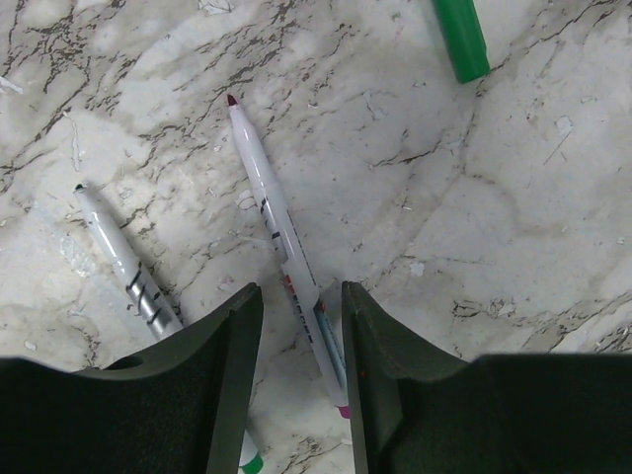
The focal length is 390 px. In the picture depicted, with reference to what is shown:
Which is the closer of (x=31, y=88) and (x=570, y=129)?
(x=31, y=88)

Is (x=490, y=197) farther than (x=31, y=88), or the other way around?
(x=490, y=197)

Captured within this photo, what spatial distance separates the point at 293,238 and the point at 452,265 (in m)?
0.07

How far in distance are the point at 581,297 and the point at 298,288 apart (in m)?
0.13

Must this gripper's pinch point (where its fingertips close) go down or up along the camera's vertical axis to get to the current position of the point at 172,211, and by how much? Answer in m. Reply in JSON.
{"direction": "up", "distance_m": 0.030}

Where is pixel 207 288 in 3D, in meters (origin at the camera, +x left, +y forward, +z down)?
(0.043, 0.149, 0.018)

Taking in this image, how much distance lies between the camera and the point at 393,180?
0.15 m

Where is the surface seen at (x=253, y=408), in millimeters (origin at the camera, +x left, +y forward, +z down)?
(28, 161, 69)

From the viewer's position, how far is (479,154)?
153mm

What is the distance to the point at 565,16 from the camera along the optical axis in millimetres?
147

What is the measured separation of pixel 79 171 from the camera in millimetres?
136

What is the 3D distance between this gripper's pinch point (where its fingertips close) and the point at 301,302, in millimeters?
5

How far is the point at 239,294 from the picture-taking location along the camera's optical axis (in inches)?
5.01

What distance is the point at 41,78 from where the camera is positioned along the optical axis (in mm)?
129

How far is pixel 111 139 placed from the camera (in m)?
0.14

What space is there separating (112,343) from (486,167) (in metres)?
0.16

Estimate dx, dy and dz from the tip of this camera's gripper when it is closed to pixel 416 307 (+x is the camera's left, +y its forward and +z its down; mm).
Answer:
(-48, 12, 9)

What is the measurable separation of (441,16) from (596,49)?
67 mm

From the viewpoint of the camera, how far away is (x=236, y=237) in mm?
147

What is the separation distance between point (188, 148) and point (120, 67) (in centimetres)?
3.4

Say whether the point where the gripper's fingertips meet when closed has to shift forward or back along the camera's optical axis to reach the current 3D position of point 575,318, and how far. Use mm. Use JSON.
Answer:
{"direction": "forward", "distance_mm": 23}

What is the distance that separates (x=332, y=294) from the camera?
156mm

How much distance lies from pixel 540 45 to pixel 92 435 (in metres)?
0.18

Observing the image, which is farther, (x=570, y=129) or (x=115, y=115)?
(x=570, y=129)

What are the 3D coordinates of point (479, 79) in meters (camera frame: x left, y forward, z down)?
(-0.061, 0.147, -0.062)
